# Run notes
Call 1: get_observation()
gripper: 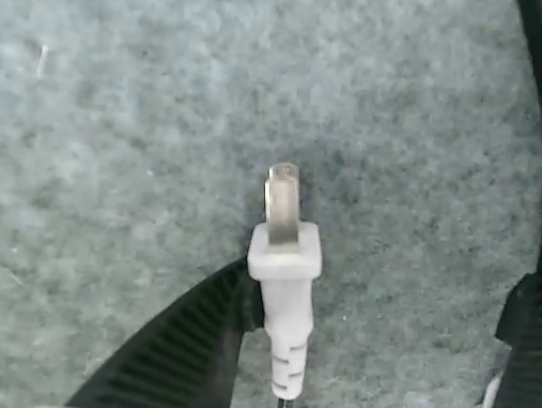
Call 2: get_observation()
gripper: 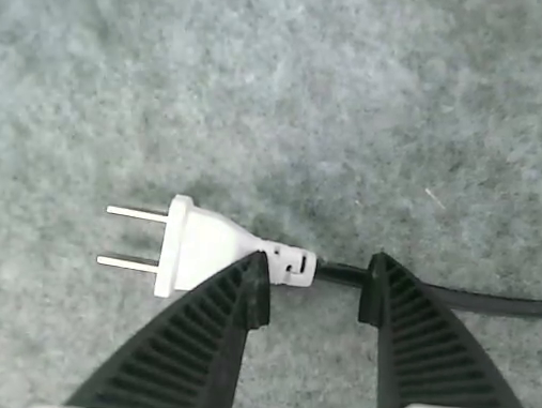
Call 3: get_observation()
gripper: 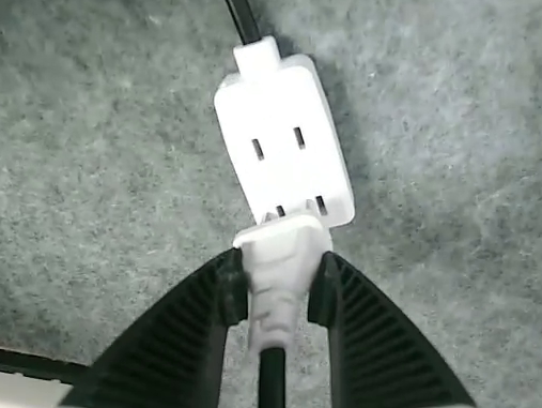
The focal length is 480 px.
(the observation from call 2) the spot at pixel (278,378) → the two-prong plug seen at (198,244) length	4.5 centimeters
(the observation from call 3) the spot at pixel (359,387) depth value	8.8 centimeters
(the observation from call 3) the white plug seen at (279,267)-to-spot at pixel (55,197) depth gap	4.6 centimeters
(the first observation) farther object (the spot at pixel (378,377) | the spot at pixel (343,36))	the spot at pixel (378,377)
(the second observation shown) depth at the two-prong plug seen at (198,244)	12.3 centimeters
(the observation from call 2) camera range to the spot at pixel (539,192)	12.9 centimeters
